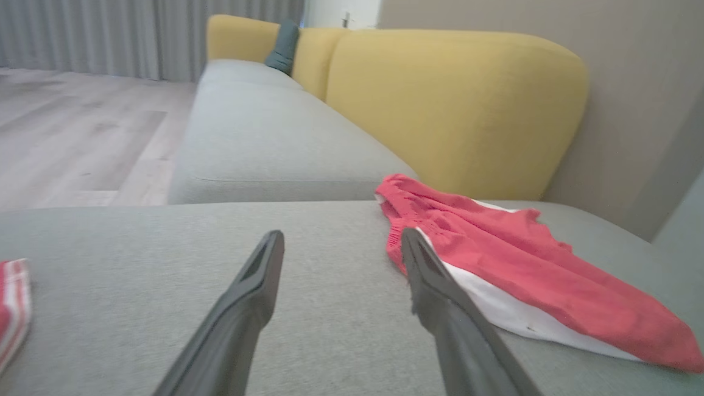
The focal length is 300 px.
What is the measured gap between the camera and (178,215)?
348mm

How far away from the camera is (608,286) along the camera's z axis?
1.013 feet

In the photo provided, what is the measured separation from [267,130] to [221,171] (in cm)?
21.9

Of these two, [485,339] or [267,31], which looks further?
[267,31]

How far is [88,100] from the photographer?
1962 mm

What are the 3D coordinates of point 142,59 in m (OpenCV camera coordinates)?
(-2.114, -1.403, 2.917)

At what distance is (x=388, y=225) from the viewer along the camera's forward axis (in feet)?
1.313

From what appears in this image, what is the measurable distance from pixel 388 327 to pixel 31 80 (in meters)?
3.486

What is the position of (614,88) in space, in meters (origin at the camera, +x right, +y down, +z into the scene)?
(0.600, -0.252, 0.689)

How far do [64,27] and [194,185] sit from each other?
352.5cm

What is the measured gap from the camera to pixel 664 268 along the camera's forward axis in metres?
0.441

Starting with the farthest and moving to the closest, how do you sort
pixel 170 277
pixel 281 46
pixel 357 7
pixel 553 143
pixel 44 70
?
pixel 44 70 > pixel 281 46 > pixel 357 7 > pixel 553 143 > pixel 170 277

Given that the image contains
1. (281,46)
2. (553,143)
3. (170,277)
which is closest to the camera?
(170,277)

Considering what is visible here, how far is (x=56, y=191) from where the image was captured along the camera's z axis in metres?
0.957

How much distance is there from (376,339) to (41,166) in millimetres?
1530

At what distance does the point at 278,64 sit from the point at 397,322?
7.626ft

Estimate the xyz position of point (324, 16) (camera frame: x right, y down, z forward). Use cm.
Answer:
(-23.8, -155.6, 258.8)

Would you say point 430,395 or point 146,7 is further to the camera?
point 146,7

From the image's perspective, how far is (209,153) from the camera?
58.8 centimetres

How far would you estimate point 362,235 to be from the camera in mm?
362

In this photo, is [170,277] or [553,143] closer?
[170,277]

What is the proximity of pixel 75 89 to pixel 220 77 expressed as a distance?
1.649m

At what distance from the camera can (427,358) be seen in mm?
222
